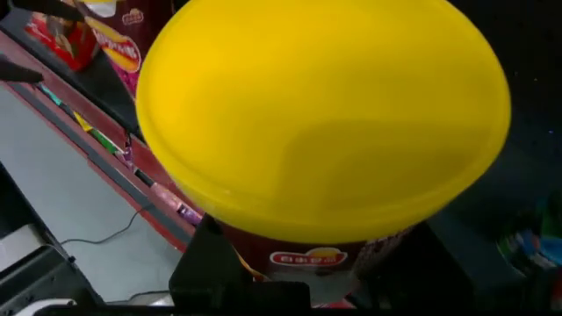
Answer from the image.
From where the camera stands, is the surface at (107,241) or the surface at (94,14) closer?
surface at (94,14)
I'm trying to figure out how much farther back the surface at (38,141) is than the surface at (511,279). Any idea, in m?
1.161
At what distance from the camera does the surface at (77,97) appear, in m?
0.436
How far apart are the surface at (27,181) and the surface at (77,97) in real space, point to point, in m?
1.281
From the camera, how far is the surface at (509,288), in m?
0.280
